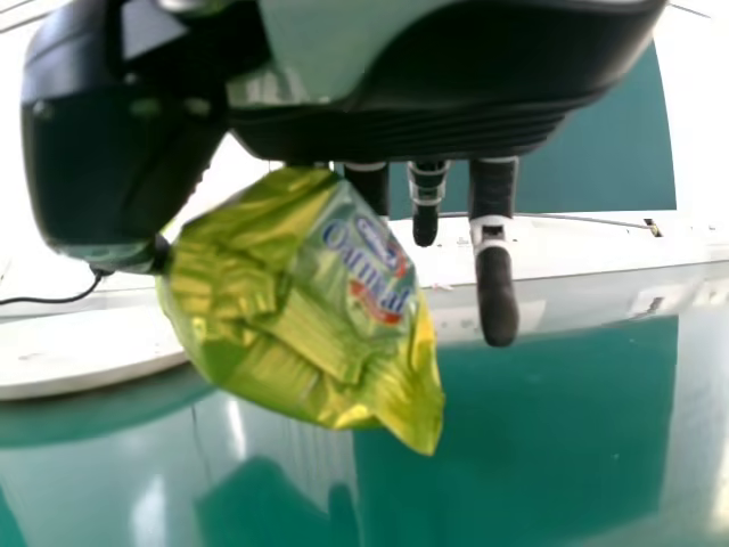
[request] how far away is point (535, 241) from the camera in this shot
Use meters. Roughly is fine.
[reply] 0.62 meters
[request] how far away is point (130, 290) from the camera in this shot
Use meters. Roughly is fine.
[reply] 0.53 meters
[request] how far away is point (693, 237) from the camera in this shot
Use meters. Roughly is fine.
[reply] 0.64 meters
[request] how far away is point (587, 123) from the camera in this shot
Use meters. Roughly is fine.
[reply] 0.67 meters
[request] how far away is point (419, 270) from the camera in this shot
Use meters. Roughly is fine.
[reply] 0.57 meters
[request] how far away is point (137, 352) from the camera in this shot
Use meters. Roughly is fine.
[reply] 0.26 meters
